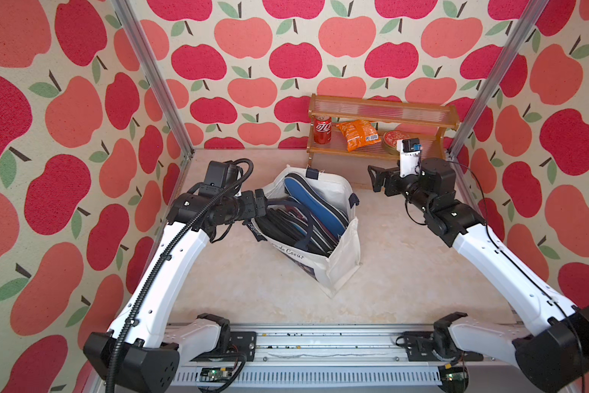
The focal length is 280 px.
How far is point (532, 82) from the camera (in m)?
0.847
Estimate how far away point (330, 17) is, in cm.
87.6
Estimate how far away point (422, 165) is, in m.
0.578
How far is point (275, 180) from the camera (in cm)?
81.1
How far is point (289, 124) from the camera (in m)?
1.176
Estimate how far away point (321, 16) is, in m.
0.869
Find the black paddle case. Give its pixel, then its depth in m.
(284, 229), 0.789 m
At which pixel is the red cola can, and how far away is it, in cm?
(322, 124), 96.0 cm
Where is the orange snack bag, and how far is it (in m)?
(358, 134), 1.006 m
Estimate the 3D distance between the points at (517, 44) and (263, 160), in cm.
97.5
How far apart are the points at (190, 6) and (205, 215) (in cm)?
70.0
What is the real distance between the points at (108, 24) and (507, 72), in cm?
125.0
